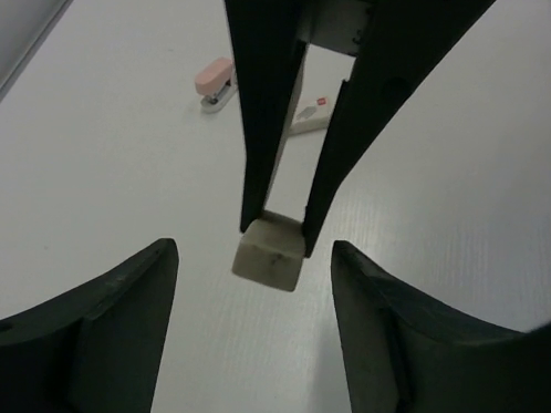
Give me the depth of the point at (395, 217).
A. 6.9 inches
B. 15.0 inches
-> B
Guess how far the point at (162, 197) is from the lens.
A. 76.4 inches
B. 17.1 inches
C. 36.1 inches
-> B
Which one is deeper in the image, the point at (250, 183) or the point at (266, 328)?
A. the point at (250, 183)
B. the point at (266, 328)
-> B
If I drew a straight line from the point at (250, 183) to the point at (496, 285), how long would it be?
A. 10.8 inches
B. 6.0 inches
-> A
I'd like the distance from the camera to the point at (380, 14).
A. 3.7 inches
B. 2.4 inches
-> A
Please give distance of the point at (395, 217) from the point at (380, 14).
A. 12.0 inches
B. 8.3 inches
-> A
Guess how far the point at (496, 285) is from the lens.
A. 52.7 inches
B. 26.5 inches
C. 104.7 inches
D. 13.3 inches
-> D
